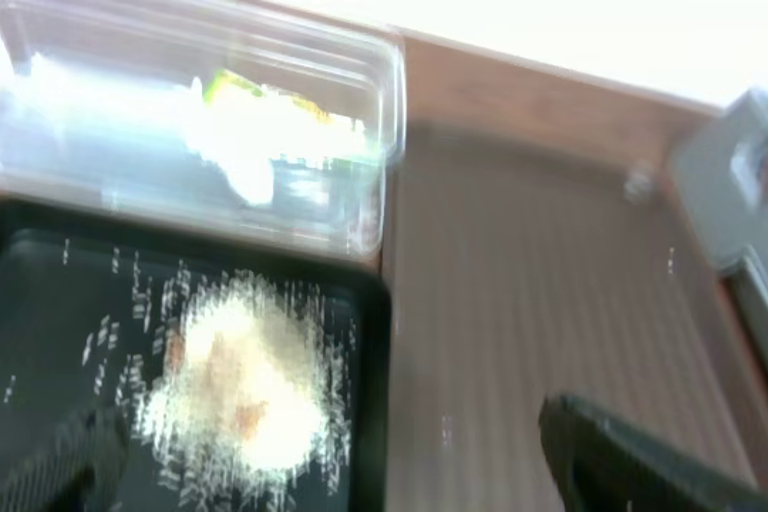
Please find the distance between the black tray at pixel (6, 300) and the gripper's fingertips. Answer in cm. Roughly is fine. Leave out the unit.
28
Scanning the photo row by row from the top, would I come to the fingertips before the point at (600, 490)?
yes
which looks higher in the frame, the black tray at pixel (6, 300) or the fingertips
the black tray at pixel (6, 300)
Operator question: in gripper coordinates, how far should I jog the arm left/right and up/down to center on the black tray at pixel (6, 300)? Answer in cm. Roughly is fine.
left by 21, down by 8
